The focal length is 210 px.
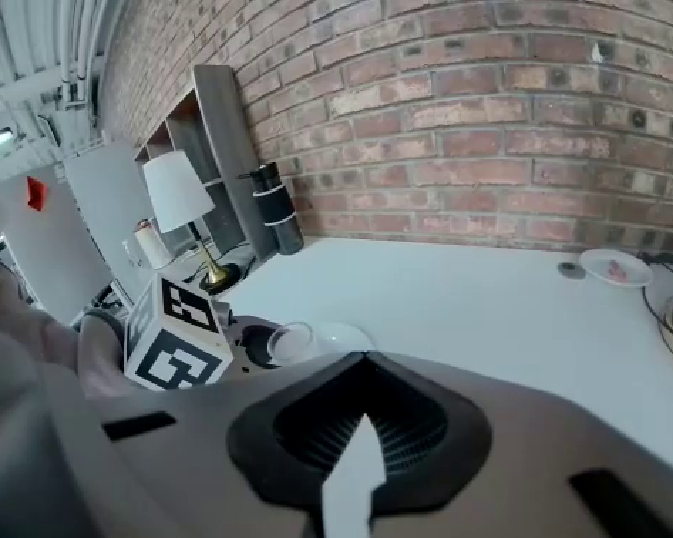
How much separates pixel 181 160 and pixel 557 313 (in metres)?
0.830

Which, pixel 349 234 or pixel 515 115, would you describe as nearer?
pixel 515 115

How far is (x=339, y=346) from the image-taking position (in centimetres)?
32.2

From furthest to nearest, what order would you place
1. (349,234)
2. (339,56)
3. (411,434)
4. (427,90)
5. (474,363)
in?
(349,234)
(339,56)
(427,90)
(474,363)
(411,434)

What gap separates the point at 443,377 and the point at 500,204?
43.0 cm

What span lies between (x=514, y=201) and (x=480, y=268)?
0.506ft

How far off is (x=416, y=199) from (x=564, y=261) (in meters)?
0.348

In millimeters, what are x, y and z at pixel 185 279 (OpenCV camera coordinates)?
(-531, 45, 697)

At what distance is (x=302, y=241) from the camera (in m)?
0.625

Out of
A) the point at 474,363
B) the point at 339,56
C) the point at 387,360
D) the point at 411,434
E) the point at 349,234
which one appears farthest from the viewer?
the point at 349,234

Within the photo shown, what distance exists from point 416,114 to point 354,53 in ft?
0.605

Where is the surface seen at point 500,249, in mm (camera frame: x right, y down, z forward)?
(356, -36, 391)

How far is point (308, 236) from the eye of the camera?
0.696m

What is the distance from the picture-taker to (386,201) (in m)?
0.485

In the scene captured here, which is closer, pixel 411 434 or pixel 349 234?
pixel 411 434

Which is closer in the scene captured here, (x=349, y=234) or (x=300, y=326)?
(x=300, y=326)

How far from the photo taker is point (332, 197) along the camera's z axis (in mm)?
562

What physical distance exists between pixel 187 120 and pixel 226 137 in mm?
282

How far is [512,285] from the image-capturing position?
30.9 centimetres

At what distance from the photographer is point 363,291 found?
418 mm

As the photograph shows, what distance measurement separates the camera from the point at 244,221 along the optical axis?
61.2 centimetres

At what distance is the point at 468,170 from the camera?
0.345m

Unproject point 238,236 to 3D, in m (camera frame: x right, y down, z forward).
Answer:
(-0.409, -0.127, 0.863)
